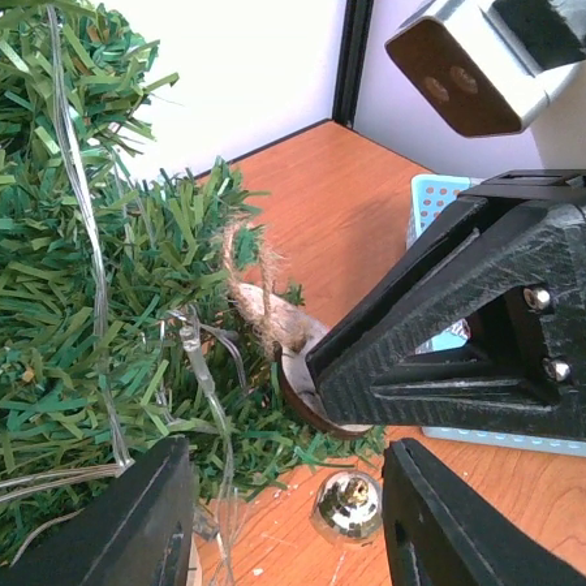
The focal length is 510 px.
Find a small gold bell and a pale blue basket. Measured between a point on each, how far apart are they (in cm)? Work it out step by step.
Small gold bell: pixel (347, 505), depth ≈ 24.5 cm
Pale blue basket: pixel (434, 192), depth ≈ 57.5 cm
Offset in the image plane ≈ 25.5 cm
Depth offset = 57.5 − 24.5 = 33.0 cm
Distance = √(offset in the image plane² + depth offset²) = √(25.5² + 33.0²) = 41.7 cm
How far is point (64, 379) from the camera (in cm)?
9.4
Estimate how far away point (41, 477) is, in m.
0.112
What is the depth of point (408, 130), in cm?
82.0
